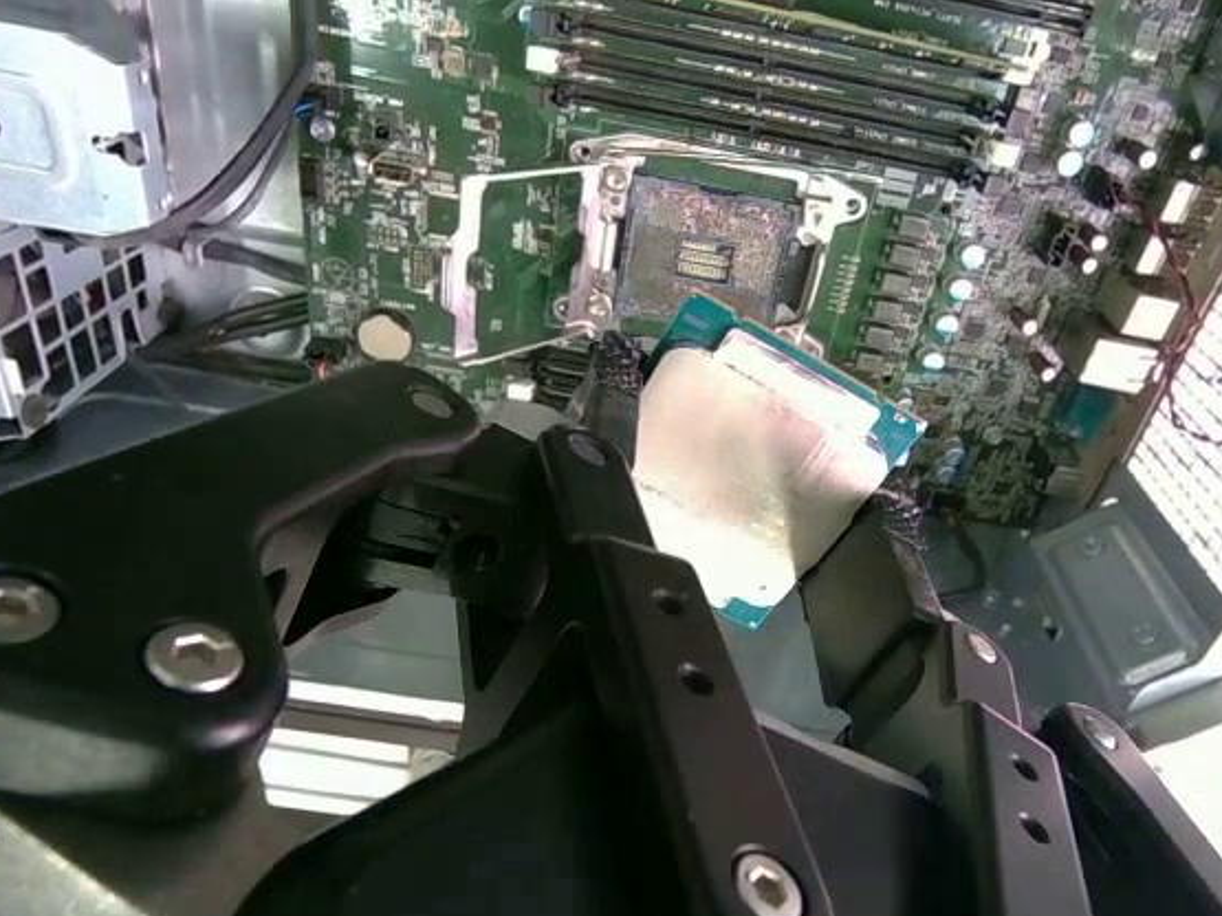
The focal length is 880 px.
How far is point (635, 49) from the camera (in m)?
0.272
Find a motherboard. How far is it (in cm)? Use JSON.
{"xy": [895, 179], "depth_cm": 29.6}
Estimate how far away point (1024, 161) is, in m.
0.291
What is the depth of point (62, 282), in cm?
28.1
